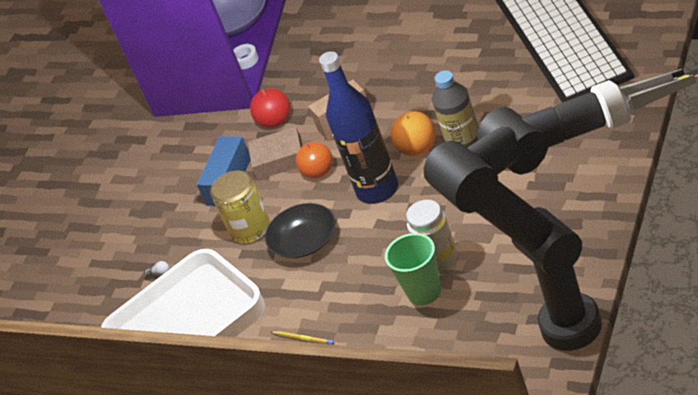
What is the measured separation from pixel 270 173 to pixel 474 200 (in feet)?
2.647

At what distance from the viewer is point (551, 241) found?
8.432 feet

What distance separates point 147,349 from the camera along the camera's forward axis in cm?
252.1

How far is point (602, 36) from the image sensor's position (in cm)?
318.1

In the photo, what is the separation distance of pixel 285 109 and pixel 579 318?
0.781 meters

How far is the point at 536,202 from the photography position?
2.962 meters

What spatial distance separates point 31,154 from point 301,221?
0.633 metres

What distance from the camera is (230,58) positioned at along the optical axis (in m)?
3.243

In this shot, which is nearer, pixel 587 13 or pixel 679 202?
pixel 587 13

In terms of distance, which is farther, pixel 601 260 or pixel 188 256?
pixel 188 256

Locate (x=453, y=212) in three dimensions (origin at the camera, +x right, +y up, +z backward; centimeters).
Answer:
(17.3, -2.5, -299.7)

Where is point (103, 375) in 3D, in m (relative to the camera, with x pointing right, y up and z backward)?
(-0.355, -0.257, -2.610)

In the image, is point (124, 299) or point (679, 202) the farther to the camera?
point (679, 202)

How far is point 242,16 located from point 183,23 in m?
0.320

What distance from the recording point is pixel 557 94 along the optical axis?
122.72 inches

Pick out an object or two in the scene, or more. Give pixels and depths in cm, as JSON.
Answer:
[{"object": "block", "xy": [223, 163], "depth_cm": 315.9}, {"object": "jar", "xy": [434, 229], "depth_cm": 284.5}]

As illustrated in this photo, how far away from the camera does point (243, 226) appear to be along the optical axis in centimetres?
304.7

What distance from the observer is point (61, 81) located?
139.70 inches
